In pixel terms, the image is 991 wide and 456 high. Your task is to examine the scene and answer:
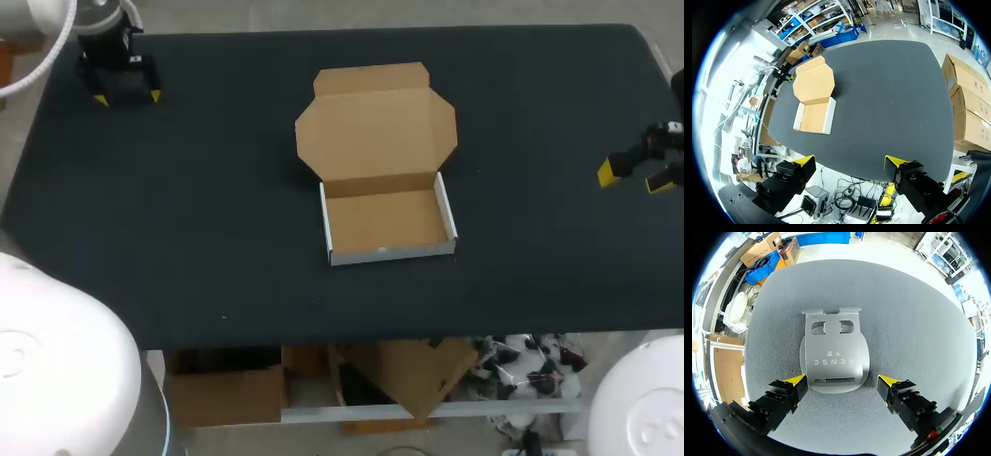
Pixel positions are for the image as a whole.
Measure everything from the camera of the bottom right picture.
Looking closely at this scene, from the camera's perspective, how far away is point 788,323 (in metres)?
0.116

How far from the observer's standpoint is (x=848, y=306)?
121 mm

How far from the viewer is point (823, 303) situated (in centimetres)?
12.1

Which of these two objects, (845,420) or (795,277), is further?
(795,277)

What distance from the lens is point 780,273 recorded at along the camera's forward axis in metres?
0.126

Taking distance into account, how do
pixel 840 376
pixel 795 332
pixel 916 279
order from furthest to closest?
pixel 916 279 → pixel 795 332 → pixel 840 376

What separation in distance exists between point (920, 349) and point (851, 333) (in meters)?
0.117

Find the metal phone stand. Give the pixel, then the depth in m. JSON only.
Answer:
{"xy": [833, 355], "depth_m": 0.097}

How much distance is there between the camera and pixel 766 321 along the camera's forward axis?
4.53 inches

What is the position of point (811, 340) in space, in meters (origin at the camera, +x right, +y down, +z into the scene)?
(-0.032, -0.002, 0.099)

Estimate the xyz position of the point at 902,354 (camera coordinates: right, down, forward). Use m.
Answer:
(0.082, 0.019, 0.117)

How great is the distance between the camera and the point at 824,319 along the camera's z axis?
0.334 feet

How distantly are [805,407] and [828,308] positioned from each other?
0.442 feet

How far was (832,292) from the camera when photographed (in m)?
0.123

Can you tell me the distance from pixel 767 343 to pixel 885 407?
0.190 metres

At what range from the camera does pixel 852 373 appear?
9.5 cm

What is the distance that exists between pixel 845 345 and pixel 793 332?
0.228 feet

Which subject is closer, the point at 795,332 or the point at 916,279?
the point at 795,332
